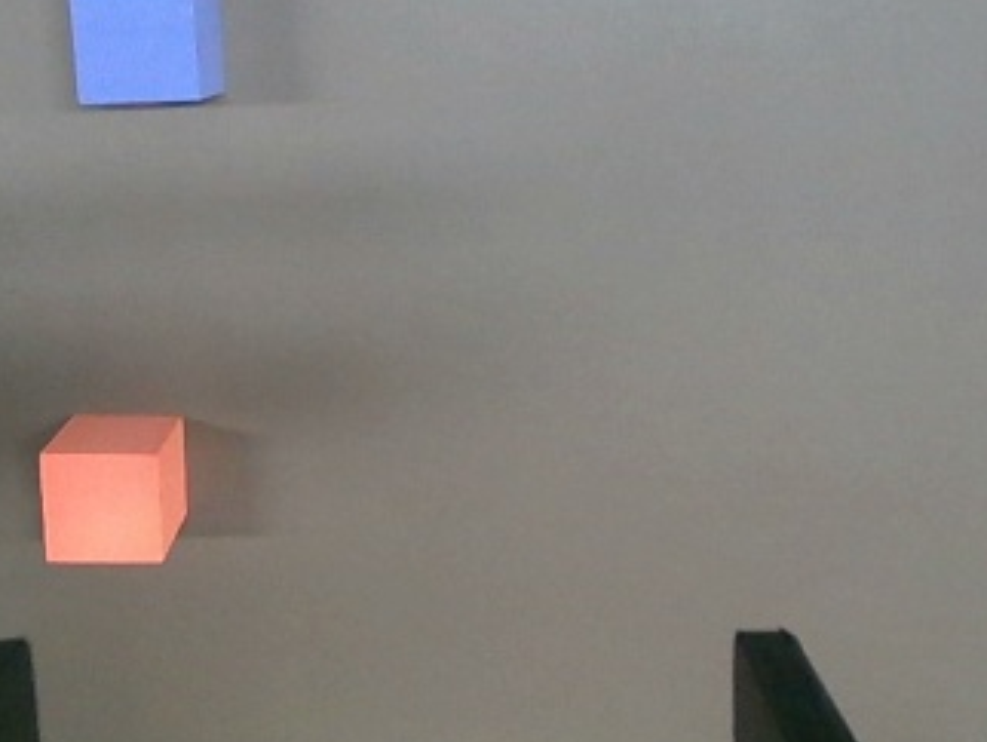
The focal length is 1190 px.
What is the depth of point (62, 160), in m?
0.642
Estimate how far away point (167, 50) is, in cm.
57.1
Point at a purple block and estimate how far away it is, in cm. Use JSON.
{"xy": [142, 35], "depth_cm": 56.9}
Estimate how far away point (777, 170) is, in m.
0.639
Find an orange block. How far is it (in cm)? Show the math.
Position in the image: (111, 489)
Endpoints: (113, 418), (113, 565)
Span in the image = 565 − 418 = 147 px
Actual span ≈ 7.8 cm
Depth = focal length × actual span ÷ span in the image = 1190 × 7.8 ÷ 147 = 63.1 cm
